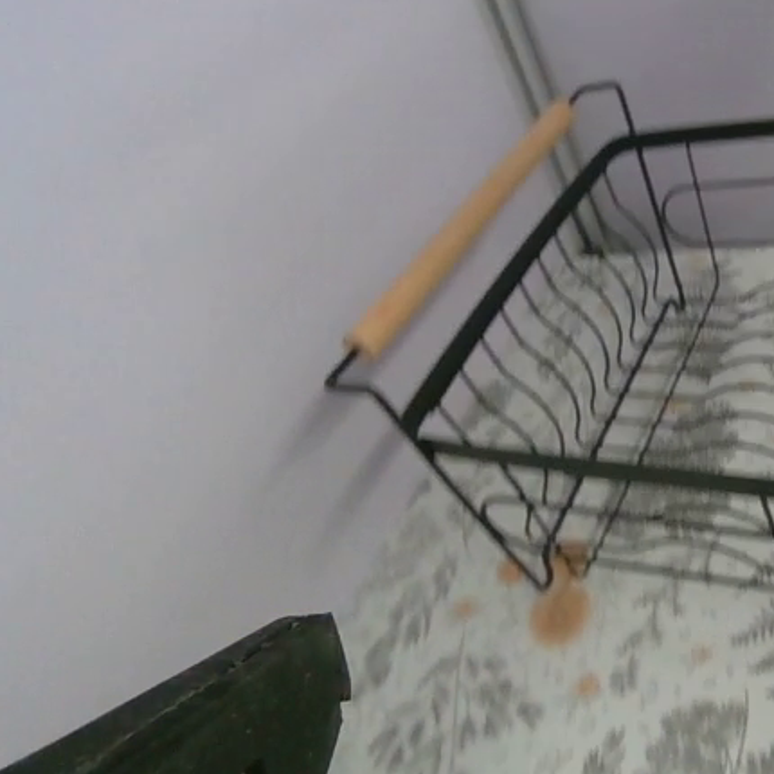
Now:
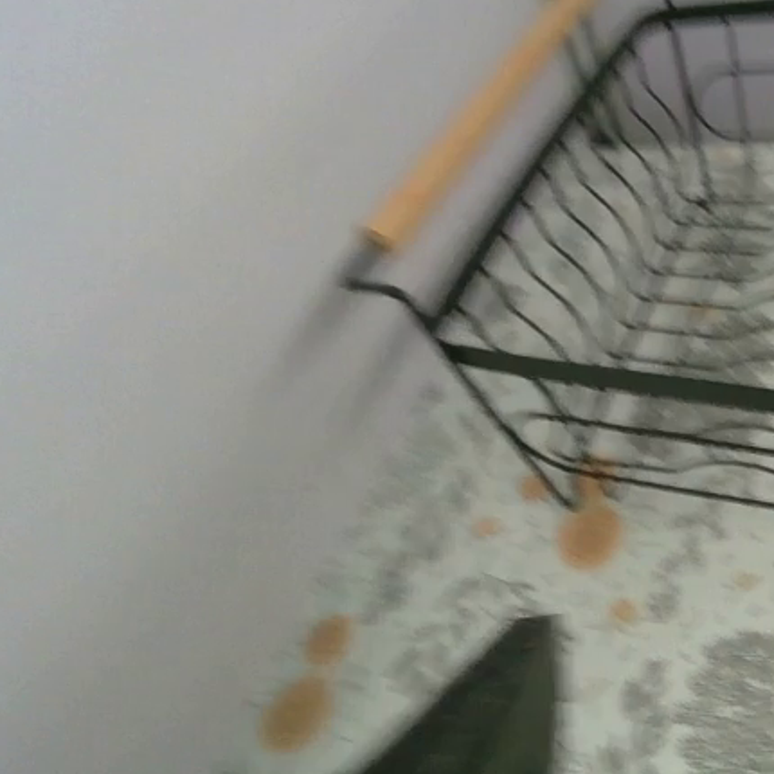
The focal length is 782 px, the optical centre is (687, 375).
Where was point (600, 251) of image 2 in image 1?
[573, 351]
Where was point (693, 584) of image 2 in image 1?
[653, 658]
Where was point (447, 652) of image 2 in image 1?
[424, 729]
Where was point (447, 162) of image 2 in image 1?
[424, 278]
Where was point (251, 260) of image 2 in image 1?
[254, 366]
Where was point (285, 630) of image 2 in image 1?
hidden
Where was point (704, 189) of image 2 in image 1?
[675, 292]
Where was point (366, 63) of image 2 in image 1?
[364, 192]
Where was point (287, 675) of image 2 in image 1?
hidden
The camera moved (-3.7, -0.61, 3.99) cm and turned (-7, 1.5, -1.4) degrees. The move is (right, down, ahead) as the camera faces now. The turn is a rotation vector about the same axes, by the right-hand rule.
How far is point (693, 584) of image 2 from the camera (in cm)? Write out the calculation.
Match in image 1: (653, 658)
Lens distortion: small
With the camera's turn undone = (653, 658) rotated by (7, -1.5, 1.4) degrees = (628, 553)
Disparity in x = 628 - 693 = -65 px
Pixels from centre = 628 - 687 = -59 px
Depth = (focal length × move right - pixels from centre × move ahead) / disparity = (782 × (-3.7) - (-59) × 3.99) / (-65) = (-2893.4 - (-235.41)) / (-65) = -2657.99 / (-65) = 40.9 cm
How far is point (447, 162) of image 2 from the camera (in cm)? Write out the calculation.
Match in image 1: (424, 278)
Lens distortion: small
With the camera's turn undone = (424, 278) rotated by (7, -1.5, 1.4) degrees = (398, 171)
Disparity in x = 398 - 447 = -49 px
Pixels from centre = 398 - 687 = -289 px
Depth = (focal length × move right - pixels from centre × move ahead) / disparity = (782 × (-3.7) - (-289) × 3.99) / (-49) = (-2893.4 - (-1153.11)) / (-49) = -1740.29 / (-49) = 35.5 cm
